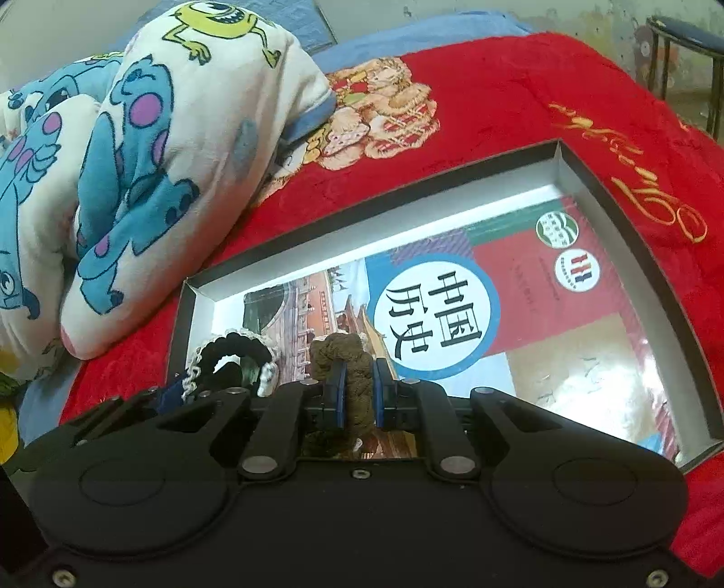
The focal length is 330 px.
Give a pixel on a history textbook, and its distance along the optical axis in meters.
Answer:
(452, 308), 0.197 meters

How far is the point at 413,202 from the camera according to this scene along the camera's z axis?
0.742 ft

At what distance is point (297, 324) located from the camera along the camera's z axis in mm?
235

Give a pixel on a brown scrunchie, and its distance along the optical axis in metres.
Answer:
(357, 375), 0.131 metres

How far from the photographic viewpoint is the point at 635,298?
14.3 cm

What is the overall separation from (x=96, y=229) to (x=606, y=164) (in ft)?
1.552

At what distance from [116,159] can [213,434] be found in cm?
29.2

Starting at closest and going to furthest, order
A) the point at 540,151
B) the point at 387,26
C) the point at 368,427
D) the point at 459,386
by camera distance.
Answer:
the point at 368,427 → the point at 459,386 → the point at 540,151 → the point at 387,26

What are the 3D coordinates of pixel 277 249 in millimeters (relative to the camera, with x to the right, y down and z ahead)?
(-63, -26, 251)

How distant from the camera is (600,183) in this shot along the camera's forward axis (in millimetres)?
161

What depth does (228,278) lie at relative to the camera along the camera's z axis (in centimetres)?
26.7

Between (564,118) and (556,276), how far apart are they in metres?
0.185

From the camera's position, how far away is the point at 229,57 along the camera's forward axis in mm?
267

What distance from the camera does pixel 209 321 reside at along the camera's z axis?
27.3 cm

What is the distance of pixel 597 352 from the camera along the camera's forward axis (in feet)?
0.478

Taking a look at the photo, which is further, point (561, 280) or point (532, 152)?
point (532, 152)

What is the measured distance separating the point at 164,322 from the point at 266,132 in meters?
0.231

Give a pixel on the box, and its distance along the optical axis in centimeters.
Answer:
(575, 167), 18.1 centimeters

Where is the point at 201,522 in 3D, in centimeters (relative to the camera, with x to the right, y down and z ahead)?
(-2.4, 3.6, 3.8)

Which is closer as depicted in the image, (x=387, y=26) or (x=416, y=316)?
(x=416, y=316)
